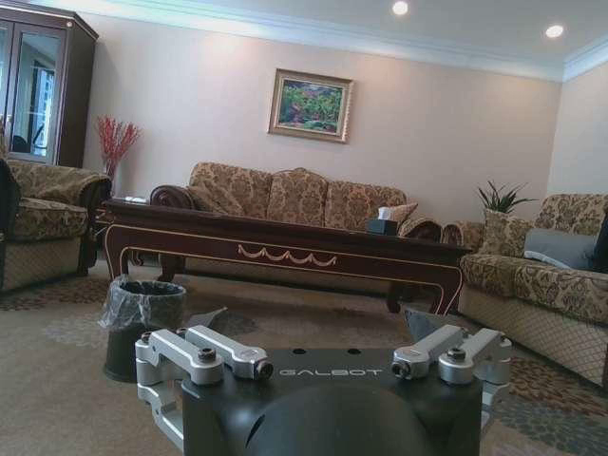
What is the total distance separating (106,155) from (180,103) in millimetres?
872

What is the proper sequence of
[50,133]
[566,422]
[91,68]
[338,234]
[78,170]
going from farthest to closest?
[91,68]
[50,133]
[78,170]
[338,234]
[566,422]

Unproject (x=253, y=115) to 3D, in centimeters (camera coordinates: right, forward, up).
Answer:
(-46.9, 375.5, 116.5)

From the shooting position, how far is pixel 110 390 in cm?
102.5

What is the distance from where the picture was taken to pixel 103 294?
198.6cm

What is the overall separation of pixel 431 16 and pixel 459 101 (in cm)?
88.4

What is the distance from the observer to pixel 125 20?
3663mm

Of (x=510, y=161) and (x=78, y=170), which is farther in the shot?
(x=510, y=161)

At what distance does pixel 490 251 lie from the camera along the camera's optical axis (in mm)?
2451

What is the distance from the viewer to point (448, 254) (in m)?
1.744

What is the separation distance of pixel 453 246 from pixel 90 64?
373.4 cm

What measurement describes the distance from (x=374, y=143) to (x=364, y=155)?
15.9 cm

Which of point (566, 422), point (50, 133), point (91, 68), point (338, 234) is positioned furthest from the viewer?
point (91, 68)

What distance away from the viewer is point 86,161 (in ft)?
12.121

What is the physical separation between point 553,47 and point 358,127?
2069 millimetres

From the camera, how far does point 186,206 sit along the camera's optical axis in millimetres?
2763

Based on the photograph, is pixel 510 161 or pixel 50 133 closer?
pixel 50 133

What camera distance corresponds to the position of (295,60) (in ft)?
12.323

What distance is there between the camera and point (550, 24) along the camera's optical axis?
3.292 m

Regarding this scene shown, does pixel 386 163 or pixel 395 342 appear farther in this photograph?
pixel 386 163

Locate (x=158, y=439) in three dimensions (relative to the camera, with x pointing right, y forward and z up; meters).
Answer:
(-0.322, 0.838, -0.475)

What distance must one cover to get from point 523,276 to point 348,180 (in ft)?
7.162

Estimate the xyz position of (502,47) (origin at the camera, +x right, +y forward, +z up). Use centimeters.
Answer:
(205.5, 374.0, 185.6)
